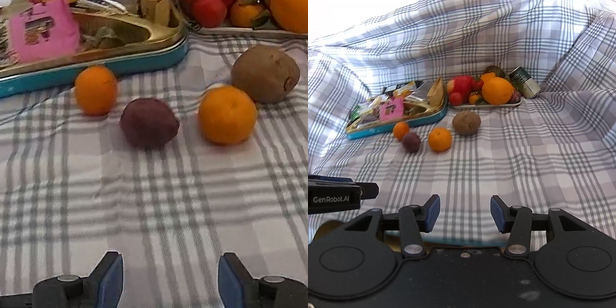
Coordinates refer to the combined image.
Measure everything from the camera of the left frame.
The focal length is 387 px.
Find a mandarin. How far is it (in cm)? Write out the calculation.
Pixel: (227, 114)
Edges: (221, 145), (233, 85)
Span in the image = sqrt((233 - 221)**2 + (145 - 85)**2) = 61 px
Physical span ~ 4.7 cm
Depth = focal length * physical span / span in the image = 387 * 4.7 / 61 = 29.8 cm
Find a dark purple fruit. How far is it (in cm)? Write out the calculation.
Pixel: (148, 122)
Edges: (136, 99), (161, 148)
Span in the image = sqrt((161 - 136)**2 + (148 - 99)**2) = 55 px
Physical span ~ 4.1 cm
Depth = focal length * physical span / span in the image = 387 * 4.1 / 55 = 28.8 cm
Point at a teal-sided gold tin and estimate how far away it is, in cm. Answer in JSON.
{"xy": [45, 77], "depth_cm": 32.1}
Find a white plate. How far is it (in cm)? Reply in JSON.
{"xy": [265, 31], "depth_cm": 38.4}
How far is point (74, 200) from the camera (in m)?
0.26
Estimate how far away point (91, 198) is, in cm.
26.1
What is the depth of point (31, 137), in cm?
29.5
